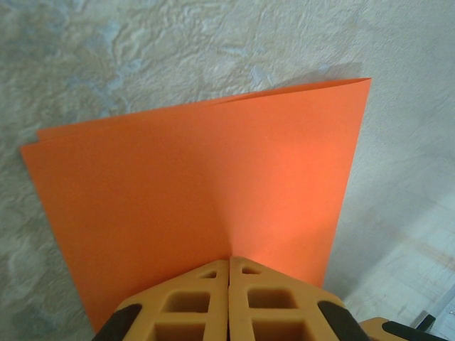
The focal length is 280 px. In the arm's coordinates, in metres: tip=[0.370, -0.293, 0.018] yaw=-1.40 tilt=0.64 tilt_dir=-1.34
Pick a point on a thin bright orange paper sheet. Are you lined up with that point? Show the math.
Thin bright orange paper sheet: at (153, 195)
Where the gripper would land if lowered straight down: (227, 269)
Gap right in the image ~ -0.022 m
Gap up in the image ~ 0.037 m
Image right, in the arm's axes = (cos(yaw), sin(yaw)) = (cos(-1.40), sin(-1.40)) = (0.170, -0.985)
Image up, in the arm's axes = (-sin(yaw), cos(yaw)) = (0.985, 0.170)
Move = gap right * image right + gap up * image up = -0.022 * (0.170, -0.985) + 0.037 * (0.985, 0.170) = (0.033, 0.028) m
Target = tip + move = (0.370, -0.293) + (0.033, 0.028) = (0.403, -0.265) m
Distance to move = sqrt(0.033**2 + 0.028**2) = 0.043 m
Lined up (within 0.02 m)? 0.043 >= 0.02, so no
